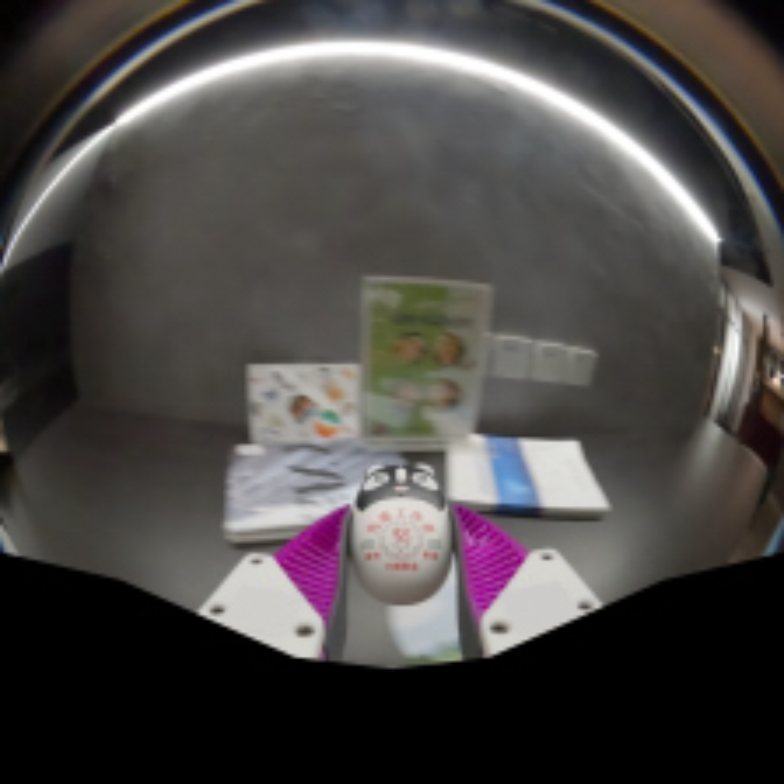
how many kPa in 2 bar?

2 bar is 200 kPa.

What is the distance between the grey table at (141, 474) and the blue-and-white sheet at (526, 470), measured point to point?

Looks like 705 millimeters.

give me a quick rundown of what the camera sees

A gripper with purple ribbed fingers is around a rounded white and black object with red printing. Behind it are a green picture panel, a white card with colourful pictures and two flat, pale items, one with a blue stripe. A plain wall with white wall plates is at the back, with a bright strip light above.

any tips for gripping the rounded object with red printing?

grip both sides evenly, squeeze gently

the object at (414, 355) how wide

Approximately 218 millimeters.

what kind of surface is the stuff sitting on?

a dark grey tabletop

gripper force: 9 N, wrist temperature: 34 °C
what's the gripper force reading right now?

The gripper force is reading 9 N.

